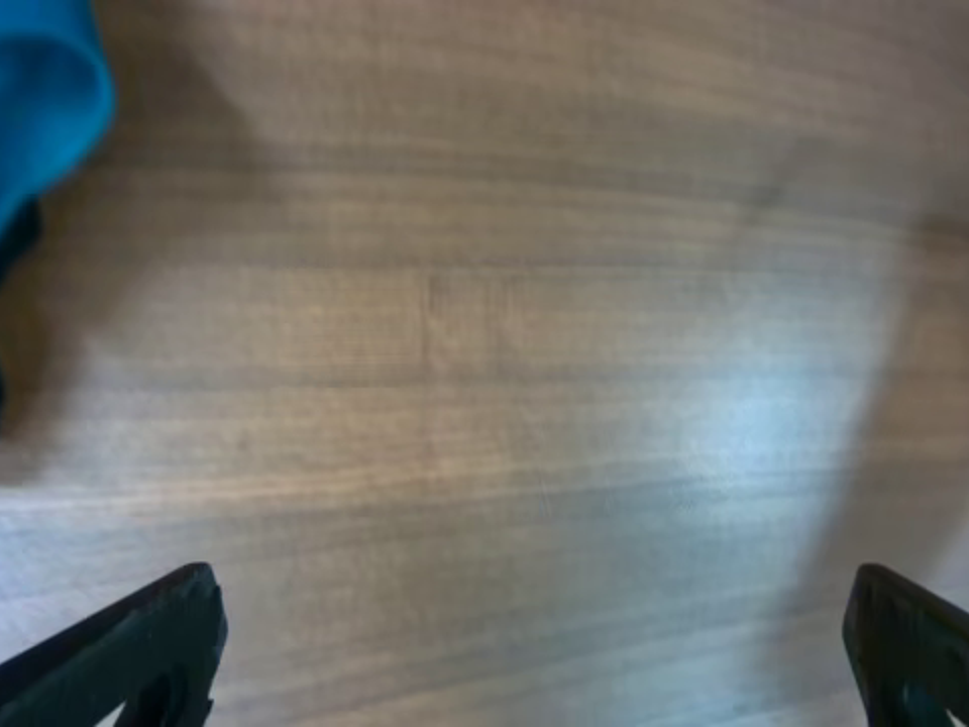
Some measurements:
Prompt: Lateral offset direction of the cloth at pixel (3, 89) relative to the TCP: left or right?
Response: Left

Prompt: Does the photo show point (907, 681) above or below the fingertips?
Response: Below

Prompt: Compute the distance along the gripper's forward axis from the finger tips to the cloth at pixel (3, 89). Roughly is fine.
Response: 11 centimeters

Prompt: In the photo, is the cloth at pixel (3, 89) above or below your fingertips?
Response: Above

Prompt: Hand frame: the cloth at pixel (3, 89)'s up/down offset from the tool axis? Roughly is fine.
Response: Up 6 centimeters

